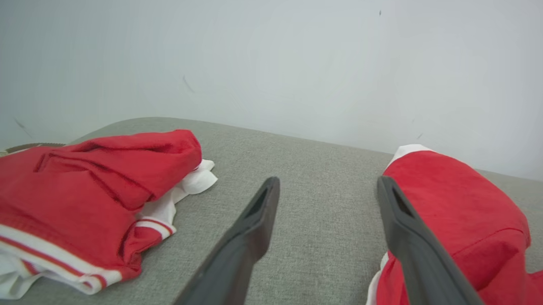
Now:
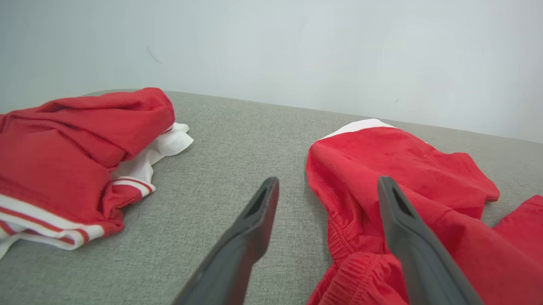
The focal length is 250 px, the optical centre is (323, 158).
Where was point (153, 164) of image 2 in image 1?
[176, 202]
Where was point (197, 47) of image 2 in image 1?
[229, 79]
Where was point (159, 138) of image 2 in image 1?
[185, 178]
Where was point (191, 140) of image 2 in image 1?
[215, 178]
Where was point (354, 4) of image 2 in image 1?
[382, 43]
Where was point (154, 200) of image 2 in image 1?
[173, 243]
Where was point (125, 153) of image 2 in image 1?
[151, 195]
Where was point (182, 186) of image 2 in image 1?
[202, 228]
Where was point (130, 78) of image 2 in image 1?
[165, 106]
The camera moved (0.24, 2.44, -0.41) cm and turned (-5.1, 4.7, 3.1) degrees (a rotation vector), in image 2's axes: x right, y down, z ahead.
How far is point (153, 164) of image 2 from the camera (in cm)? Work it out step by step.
In image 1: (176, 202)
Lens distortion: small
Without the rotation = (176, 202) rotated by (5.1, -4.7, -3.1) degrees = (151, 190)
Disparity in y = 190 - 164 = 26 px
Pixels from centre = 190 - 158 = 32 px
Depth = (focal length * move down - pixels from centre * move ahead) / disparity = (250 * 2.44 - 32 * (-0.41)) / 26 = (610 - (-13.12)) / 26 = 623.12 / 26 = 24.0 cm
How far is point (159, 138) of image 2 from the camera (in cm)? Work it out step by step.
In image 1: (185, 178)
Lens distortion: small
Without the rotation = (185, 178) rotated by (5.1, -4.7, -3.1) degrees = (158, 164)
Disparity in y = 164 - 138 = 26 px
Pixels from centre = 164 - 158 = 6 px
Depth = (focal length * move down - pixels from centre * move ahead) / disparity = (250 * 2.44 - 6 * (-0.41)) / 26 = (610 - (-2.46)) / 26 = 612.46 / 26 = 23.6 cm
